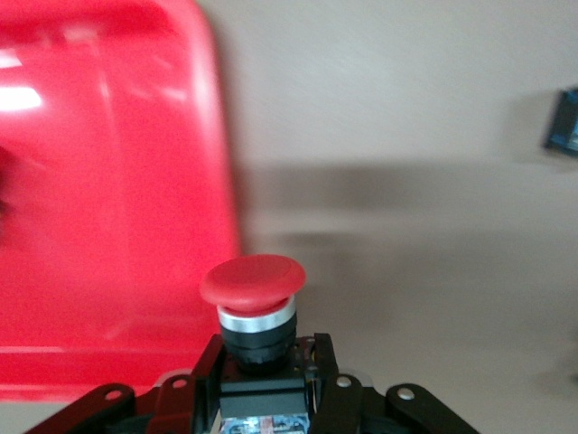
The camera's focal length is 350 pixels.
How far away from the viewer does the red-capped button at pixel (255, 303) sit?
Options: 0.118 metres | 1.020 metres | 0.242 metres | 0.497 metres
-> 0.118 metres
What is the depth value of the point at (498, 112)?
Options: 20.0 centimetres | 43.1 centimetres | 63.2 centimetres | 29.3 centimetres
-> 20.0 centimetres
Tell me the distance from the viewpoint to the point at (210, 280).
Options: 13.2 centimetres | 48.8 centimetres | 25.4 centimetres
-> 13.2 centimetres
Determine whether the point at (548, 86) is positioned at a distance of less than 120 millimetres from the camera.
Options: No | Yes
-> No
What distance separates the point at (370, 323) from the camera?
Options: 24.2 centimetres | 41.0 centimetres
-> 24.2 centimetres
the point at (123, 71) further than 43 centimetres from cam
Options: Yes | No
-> No
